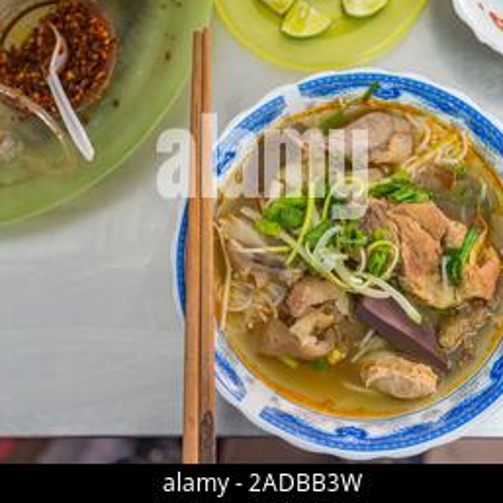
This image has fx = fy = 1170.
<question>How far away does the white plastic spoon near [65, 100] sit from the point where this was shot? Tell me briefly.</question>
<answer>The camera is 66.2 cm from the white plastic spoon near [65, 100].</answer>
<question>Would you say the bowl of beef noodle soup near [374, 263] lies more than 97 cm from where the camera is? Reply YES or NO.</question>
<answer>NO</answer>
<question>How far do you reckon the white plastic spoon near [65, 100] is from pixel [267, 329]? Tell me briefly.</question>
<answer>I get 17.2 cm.</answer>
<question>distance from camera to the pair of chopsticks? Tell me briefly.</question>
<answer>It's about 56.5 cm away.</answer>
